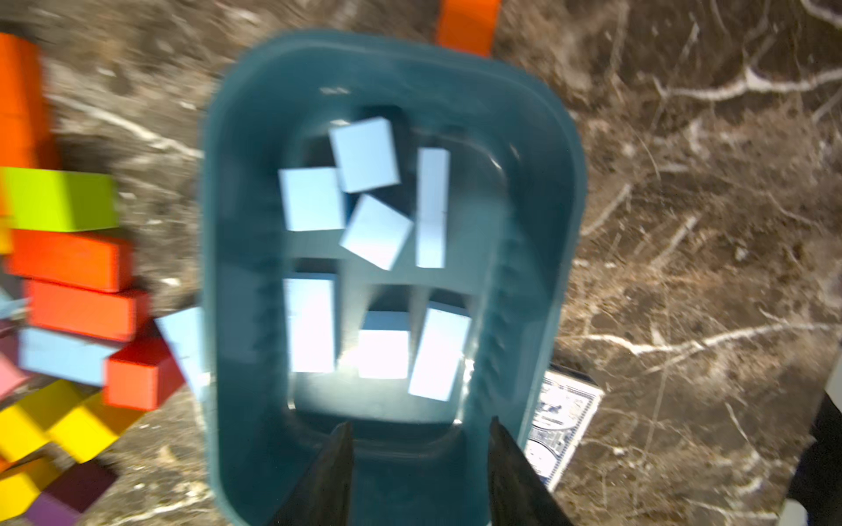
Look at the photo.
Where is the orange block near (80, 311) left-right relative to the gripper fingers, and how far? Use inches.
left: 8.3 inches
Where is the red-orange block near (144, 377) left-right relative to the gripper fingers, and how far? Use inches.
left: 6.6 inches
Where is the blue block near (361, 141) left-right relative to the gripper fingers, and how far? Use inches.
left: 1.2 inches
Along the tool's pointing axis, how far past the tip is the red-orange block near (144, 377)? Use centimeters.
about 7.0 centimeters
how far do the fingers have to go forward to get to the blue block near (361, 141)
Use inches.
about 4.0 inches
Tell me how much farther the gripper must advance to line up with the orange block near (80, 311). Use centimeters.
about 8.9 centimeters
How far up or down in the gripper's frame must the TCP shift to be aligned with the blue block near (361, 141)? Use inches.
up: 3.0 inches
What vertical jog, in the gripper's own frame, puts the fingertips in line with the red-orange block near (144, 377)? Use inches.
down: 1.9 inches
